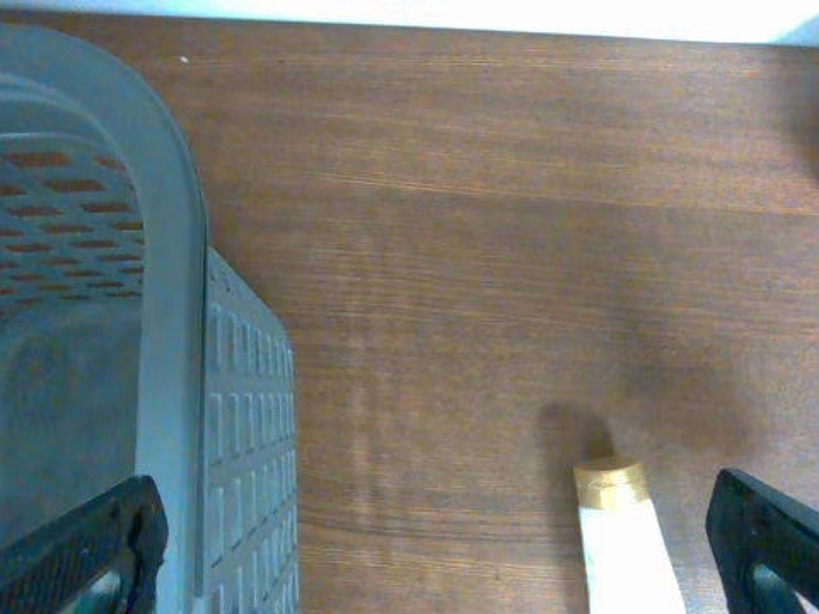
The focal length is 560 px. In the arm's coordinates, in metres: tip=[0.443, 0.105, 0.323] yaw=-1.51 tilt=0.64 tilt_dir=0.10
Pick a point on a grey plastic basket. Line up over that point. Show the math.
Grey plastic basket: pixel (91, 348)
Going straight down, the gripper lands at: (449, 434)
Gap right in the picture ≈ -0.281 m
Gap up in the picture ≈ 0.061 m
Picture right, in the arm's axes = (cos(yaw), sin(yaw)) = (cos(-1.51), sin(-1.51)) = (0.061, -0.998)
Picture up, in the arm's axes = (-sin(yaw), cos(yaw)) = (0.998, 0.061)
Move = gap right × picture right + gap up × picture up = -0.281 × (0.061, -0.998) + 0.061 × (0.998, 0.061) = (0.044, 0.284) m
Target = tip + move = (0.443, 0.105) + (0.044, 0.284) = (0.487, 0.389) m
Length of the move = √(0.044² + 0.284²) = 0.287 m
Already lined up (within 0.02 m)? 0.287 ≥ 0.02, so no
